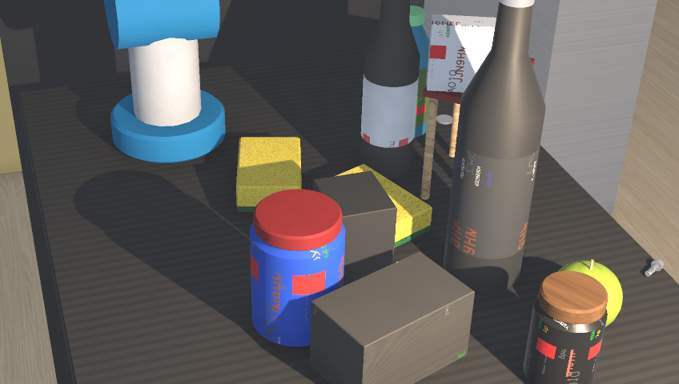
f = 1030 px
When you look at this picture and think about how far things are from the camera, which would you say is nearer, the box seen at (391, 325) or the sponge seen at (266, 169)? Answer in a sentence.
It looks like the box is nearer.
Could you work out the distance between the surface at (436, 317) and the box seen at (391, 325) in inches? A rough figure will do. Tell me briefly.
Close to 2 inches.
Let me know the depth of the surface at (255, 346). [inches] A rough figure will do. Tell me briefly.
36 inches or so.
